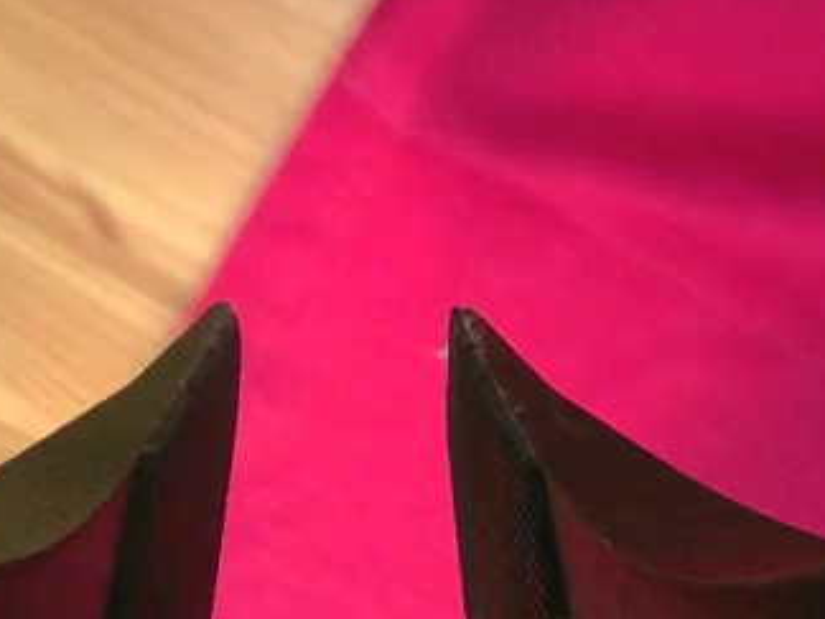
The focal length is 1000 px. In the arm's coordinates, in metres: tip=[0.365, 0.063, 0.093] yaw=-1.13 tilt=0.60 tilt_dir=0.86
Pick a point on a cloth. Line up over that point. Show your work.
Cloth: pixel (742, 92)
Where the gripper would land: (441, 185)
Offset right in the picture ≈ 0.061 m
Offset up in the picture ≈ 0.026 m
Picture right, in the arm's axes = (cos(yaw), sin(yaw)) = (cos(-1.13), sin(-1.13)) = (0.427, -0.904)
Picture up, in the arm's axes = (-sin(yaw), cos(yaw)) = (0.904, 0.427)
Move = offset right · picture right + offset up · picture up = 0.061 · (0.427, -0.904) + 0.026 · (0.904, 0.427) = (0.050, -0.044) m
New position = tip + move = (0.365, 0.063) + (0.050, -0.044) = (0.415, 0.019) m
Length of the move = √(0.050² + (-0.044)²) = 0.067 m
Lined up before moving (within 0.02 m)? 0.067 ≥ 0.02, so no
